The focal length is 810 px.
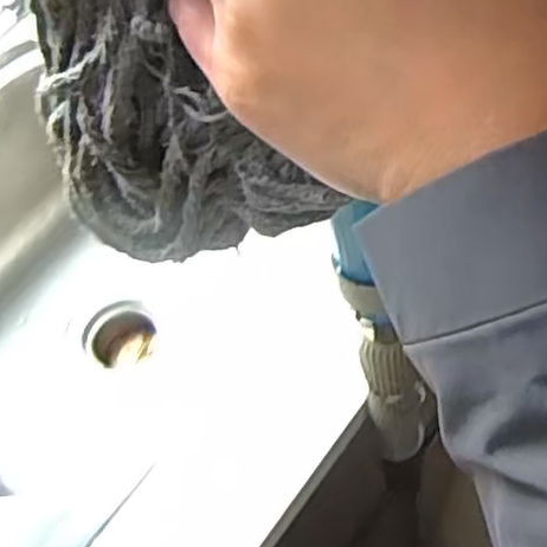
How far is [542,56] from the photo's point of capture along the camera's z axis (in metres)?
0.175

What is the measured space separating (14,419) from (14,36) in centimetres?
34.8

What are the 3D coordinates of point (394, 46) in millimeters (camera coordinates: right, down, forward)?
(27, -50, 177)

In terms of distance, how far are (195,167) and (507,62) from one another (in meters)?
0.115

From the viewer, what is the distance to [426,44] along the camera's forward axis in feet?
0.569

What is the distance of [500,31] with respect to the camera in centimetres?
17.3

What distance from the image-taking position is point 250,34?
0.647ft

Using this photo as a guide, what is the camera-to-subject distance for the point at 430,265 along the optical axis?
7.40 inches

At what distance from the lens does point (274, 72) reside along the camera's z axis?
199 millimetres

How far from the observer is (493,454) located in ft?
0.612

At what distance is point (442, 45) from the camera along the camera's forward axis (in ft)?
0.566

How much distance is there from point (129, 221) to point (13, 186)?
55.4 centimetres

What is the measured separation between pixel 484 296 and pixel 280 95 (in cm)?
7.2

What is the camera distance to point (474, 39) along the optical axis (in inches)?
6.78

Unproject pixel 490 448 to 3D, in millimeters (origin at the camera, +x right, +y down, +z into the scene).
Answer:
(52, 41, 186)

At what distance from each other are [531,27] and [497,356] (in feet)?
0.242

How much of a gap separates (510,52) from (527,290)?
5.3 centimetres

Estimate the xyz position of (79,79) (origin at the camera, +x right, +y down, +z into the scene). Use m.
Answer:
(-0.056, -0.058, 0.250)
